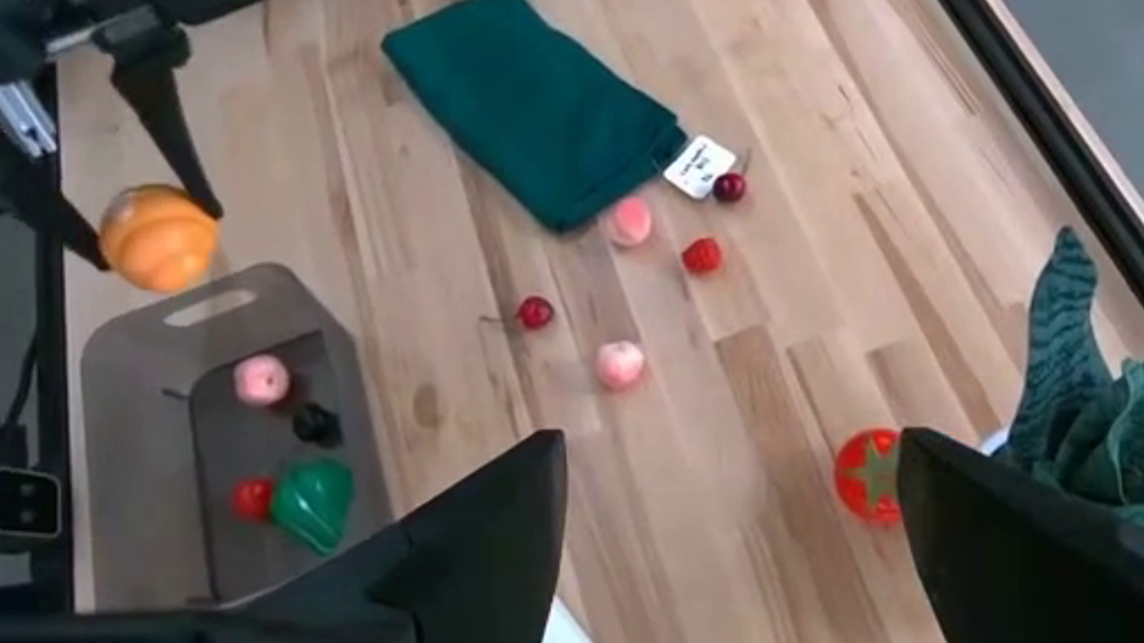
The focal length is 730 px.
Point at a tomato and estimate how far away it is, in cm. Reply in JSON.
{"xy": [870, 448], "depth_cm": 41.6}
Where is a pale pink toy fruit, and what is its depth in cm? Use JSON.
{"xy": [261, 374], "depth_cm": 48.1}
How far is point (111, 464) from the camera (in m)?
0.458
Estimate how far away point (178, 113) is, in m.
0.288
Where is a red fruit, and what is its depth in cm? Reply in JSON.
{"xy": [700, 255], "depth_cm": 50.4}
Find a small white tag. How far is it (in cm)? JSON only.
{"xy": [706, 160], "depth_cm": 54.5}
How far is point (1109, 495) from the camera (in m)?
0.300
